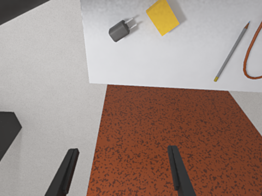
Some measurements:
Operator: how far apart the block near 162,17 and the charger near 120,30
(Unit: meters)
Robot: About 0.079 meters, straight-line.
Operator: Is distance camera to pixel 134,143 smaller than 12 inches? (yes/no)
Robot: No
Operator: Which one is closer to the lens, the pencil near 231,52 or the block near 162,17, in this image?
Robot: Closer: the block
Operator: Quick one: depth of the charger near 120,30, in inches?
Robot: The camera is 12.0 inches from the charger near 120,30.
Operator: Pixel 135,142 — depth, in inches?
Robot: Roughly 25.4 inches.
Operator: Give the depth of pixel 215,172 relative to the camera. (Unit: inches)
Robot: Looks like 22.2 inches.
